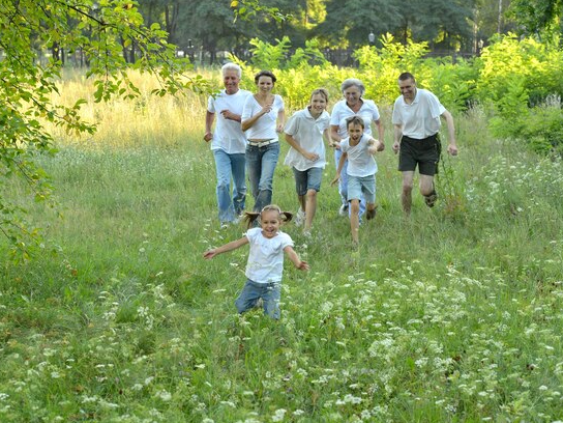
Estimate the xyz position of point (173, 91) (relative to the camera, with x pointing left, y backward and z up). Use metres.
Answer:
(0.83, -6.66, 0.92)

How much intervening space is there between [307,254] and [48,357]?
3.55 metres

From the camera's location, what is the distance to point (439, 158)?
1052 centimetres

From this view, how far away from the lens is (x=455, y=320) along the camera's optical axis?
672cm

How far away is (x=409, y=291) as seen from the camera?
7643mm

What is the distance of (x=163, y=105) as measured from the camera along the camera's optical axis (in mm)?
19096

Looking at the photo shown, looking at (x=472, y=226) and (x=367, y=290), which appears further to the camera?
(x=472, y=226)

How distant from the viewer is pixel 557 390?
5478mm

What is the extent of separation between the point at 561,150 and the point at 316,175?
510 cm

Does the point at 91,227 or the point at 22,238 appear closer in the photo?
the point at 22,238

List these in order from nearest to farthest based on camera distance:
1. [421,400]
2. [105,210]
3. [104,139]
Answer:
[421,400]
[105,210]
[104,139]

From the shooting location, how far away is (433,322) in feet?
21.8

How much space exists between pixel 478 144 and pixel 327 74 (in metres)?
7.51

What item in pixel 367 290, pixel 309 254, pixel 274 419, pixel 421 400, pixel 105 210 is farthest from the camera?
pixel 105 210

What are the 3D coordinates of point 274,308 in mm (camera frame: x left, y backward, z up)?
(53, -6828, -764)

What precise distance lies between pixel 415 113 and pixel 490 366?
5.34 meters

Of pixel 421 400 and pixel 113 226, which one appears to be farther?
pixel 113 226

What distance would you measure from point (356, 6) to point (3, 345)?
52300 millimetres

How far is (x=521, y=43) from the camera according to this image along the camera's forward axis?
24.0 meters

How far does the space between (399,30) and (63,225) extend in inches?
2191

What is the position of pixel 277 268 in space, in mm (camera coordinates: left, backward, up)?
(28, -6785, -442)

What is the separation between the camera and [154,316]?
7085 millimetres

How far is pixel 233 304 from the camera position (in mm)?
7433
